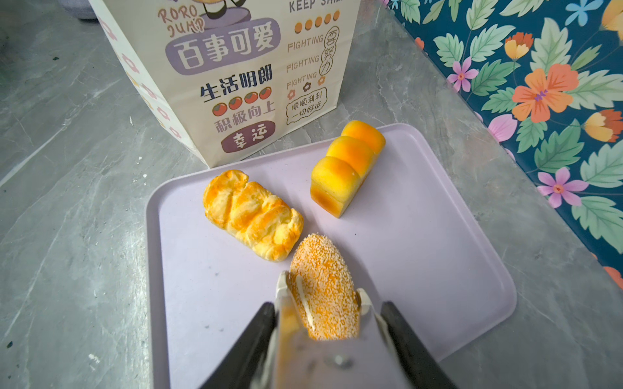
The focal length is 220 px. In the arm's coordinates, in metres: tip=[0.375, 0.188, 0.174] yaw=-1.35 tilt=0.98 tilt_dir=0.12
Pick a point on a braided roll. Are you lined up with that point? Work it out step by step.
Braided roll: pixel (252, 215)
Going straight down, the gripper lands at: (298, 317)
Gap right in the image ≈ -0.055 m
Gap up in the image ≈ 0.086 m
Image right, in the arm's axes = (cos(yaw), sin(yaw)) = (cos(-1.35), sin(-1.35)) = (0.219, -0.976)
Image up, in the arm's axes = (-sin(yaw), cos(yaw)) = (0.976, 0.219)
Move = gap right * image right + gap up * image up = -0.055 * (0.219, -0.976) + 0.086 * (0.976, 0.219) = (0.072, 0.073) m
New position = tip + move = (0.375, 0.188) + (0.072, 0.073) = (0.447, 0.261) m
Length of the move = sqrt(0.072^2 + 0.073^2) = 0.103 m
Lined up (within 0.02 m)? 0.103 >= 0.02, so no
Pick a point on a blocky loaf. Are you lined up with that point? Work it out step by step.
Blocky loaf: pixel (347, 165)
Going straight down, the gripper lands at: (298, 317)
Gap right in the image ≈ 0.038 m
Gap up in the image ≈ 0.133 m
Image right, in the arm's axes = (cos(yaw), sin(yaw)) = (cos(-1.35), sin(-1.35)) = (0.219, -0.976)
Image up, in the arm's axes = (-sin(yaw), cos(yaw)) = (0.976, 0.219)
Move = gap right * image right + gap up * image up = 0.038 * (0.219, -0.976) + 0.133 * (0.976, 0.219) = (0.138, -0.008) m
New position = tip + move = (0.375, 0.188) + (0.138, -0.008) = (0.513, 0.180) m
Length of the move = sqrt(0.138^2 + (-0.008)^2) = 0.138 m
Lined up (within 0.02 m)? 0.138 >= 0.02, so no
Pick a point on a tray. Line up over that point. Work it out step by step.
Tray: pixel (421, 253)
Going straight down, the gripper lands at: (298, 317)
Gap right in the image ≈ 0.151 m
Gap up in the image ≈ 0.070 m
Image right, in the arm's axes = (cos(yaw), sin(yaw)) = (cos(-1.35), sin(-1.35)) = (0.219, -0.976)
Image up, in the arm's axes = (-sin(yaw), cos(yaw)) = (0.976, 0.219)
Move = gap right * image right + gap up * image up = 0.151 * (0.219, -0.976) + 0.070 * (0.976, 0.219) = (0.101, -0.132) m
New position = tip + move = (0.375, 0.188) + (0.101, -0.132) = (0.476, 0.056) m
Length of the move = sqrt(0.101^2 + (-0.132)^2) = 0.166 m
Lined up already (within 0.02 m)? 0.166 >= 0.02, so no
